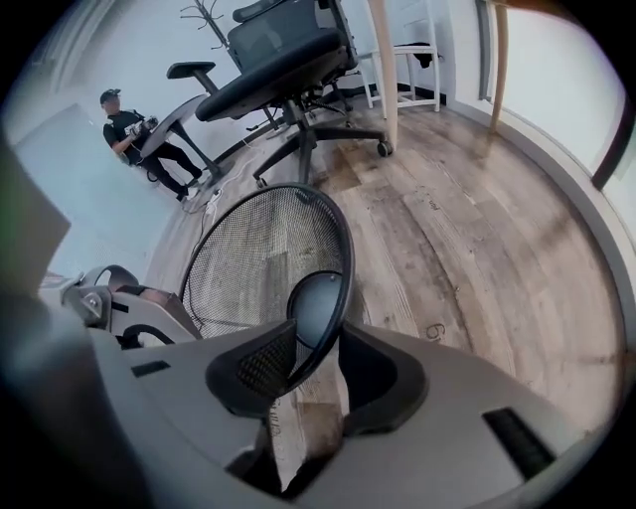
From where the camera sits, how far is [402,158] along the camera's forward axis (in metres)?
0.51

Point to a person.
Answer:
(130, 130)

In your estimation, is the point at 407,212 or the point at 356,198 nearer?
the point at 407,212

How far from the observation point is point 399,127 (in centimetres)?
64.6

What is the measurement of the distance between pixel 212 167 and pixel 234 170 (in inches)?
12.33

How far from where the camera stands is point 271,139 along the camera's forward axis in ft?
4.20

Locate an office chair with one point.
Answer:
(289, 71)

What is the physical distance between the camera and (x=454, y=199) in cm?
35.3

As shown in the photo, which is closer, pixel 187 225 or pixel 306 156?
pixel 306 156

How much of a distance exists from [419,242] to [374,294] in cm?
18.0

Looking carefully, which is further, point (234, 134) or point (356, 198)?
point (234, 134)

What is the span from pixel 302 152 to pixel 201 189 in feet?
5.36

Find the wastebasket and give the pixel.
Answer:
[252, 259]

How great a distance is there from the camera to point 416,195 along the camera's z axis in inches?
16.13

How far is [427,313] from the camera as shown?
0.27 m

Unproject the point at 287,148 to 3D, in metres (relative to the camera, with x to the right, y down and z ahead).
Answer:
(-0.153, -0.482, 0.633)

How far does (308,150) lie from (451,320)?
0.72 metres

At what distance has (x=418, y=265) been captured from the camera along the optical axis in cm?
31.9

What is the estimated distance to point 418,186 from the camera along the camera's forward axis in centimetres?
42.3

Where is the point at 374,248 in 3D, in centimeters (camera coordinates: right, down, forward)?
(14.3, -0.4, 38.4)
